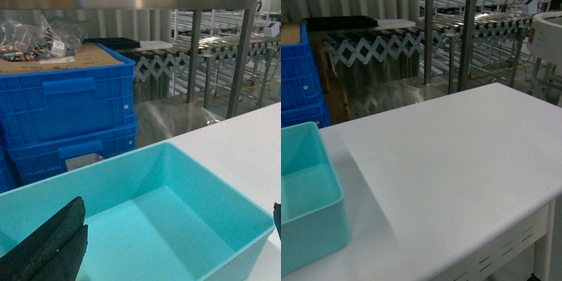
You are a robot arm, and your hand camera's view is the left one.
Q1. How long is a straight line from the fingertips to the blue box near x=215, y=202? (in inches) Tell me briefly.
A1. The blue box near x=215, y=202 lies roughly 10.9 in from the fingertips.

